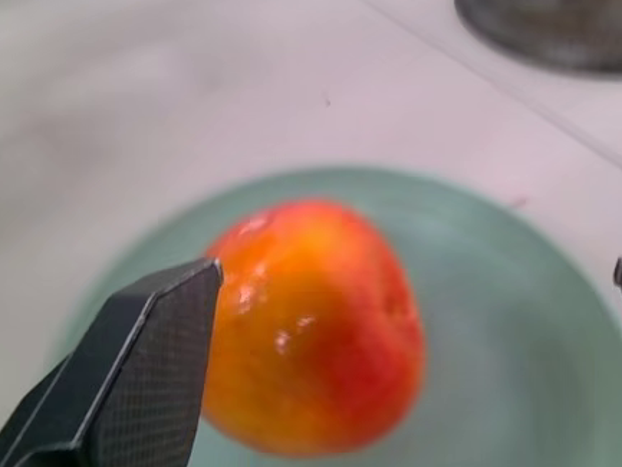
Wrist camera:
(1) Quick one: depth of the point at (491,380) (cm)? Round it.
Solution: About 20 cm.
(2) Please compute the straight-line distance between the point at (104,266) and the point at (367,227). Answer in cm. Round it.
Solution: About 12 cm.
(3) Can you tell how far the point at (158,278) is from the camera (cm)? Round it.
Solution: About 9 cm.
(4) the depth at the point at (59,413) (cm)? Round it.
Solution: About 6 cm.
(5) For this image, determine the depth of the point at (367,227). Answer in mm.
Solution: About 175 mm.
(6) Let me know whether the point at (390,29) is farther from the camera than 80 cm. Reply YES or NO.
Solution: NO.
